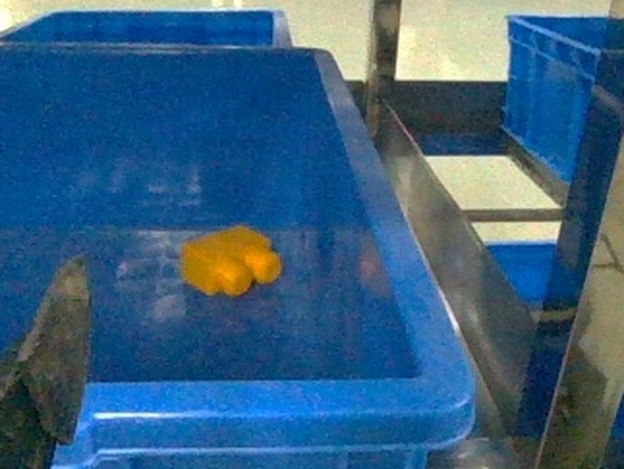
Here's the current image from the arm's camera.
How far is pixel 103,22 away from the yellow block at 232,261 (mm)? Roughly is fine.

610 millimeters.

Give an estimate of the distance between pixel 557,332 and pixel 553,72. (Unit: mm) Roughly is fine.

622 millimeters.

Depth of the yellow block at 232,261 from the viewer (mm)? Roughly is fine.

612 millimeters.

What is the depth value of pixel 275,419 (mm)? Roughly is fine.

236 millimeters.

delta depth pixel 103,22 vs pixel 62,334 (mm)? Roughly is fine.

979 millimeters.

In this image, is pixel 553,72 over 2100 millimeters away from the camera? Return a boolean.

False

What's the camera's distance to pixel 109,240 (mm)? Roughly is fine.

693 millimeters.

